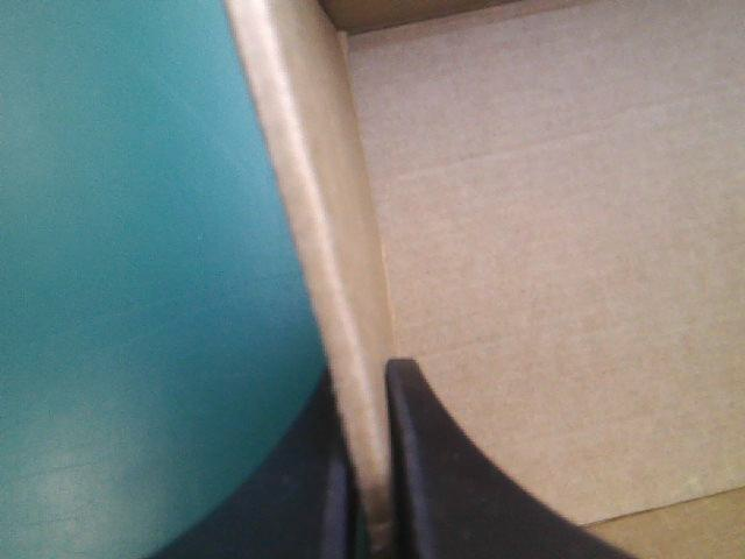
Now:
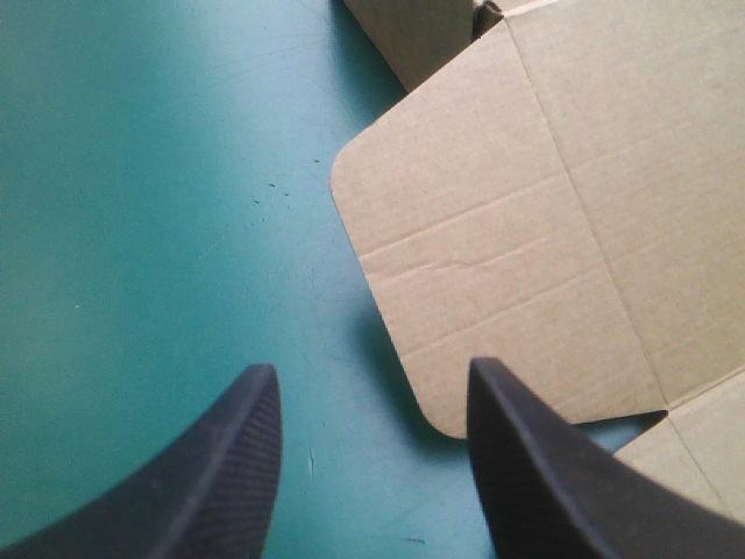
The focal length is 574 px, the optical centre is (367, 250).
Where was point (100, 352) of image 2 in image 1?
out of view
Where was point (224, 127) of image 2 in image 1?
[102, 439]
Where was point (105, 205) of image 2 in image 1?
out of view
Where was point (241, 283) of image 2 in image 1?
out of view
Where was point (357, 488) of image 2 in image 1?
out of view
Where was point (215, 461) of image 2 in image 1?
on the gripper
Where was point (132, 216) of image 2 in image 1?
out of view
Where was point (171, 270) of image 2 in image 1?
out of view
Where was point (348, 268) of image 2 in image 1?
out of view
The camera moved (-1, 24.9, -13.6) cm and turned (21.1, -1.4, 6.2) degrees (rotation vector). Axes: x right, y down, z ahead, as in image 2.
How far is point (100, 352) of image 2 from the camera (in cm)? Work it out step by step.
Match in image 1: out of view, so can't triangulate
Depth by eye ≈ 26.8 cm
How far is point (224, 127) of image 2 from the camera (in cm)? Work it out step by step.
Match in image 1: (102, 439)
Lens distortion: small
With the camera's turn undone = (102, 439) rotated by (-21.1, 1.4, -6.2) degrees = (98, 752)
Disparity in y = 752 - 127 = 625 px
Pixels from centre = 752 - 250 = 502 px
Depth = (focal length × move down - pixels from centre × move ahead) / disparity = (574 × 24.9 - 502 × (-13.6)) / 625 = (14292.6 - (-6827.2)) / 625 = 21119.8 / 625 = 33.8 cm
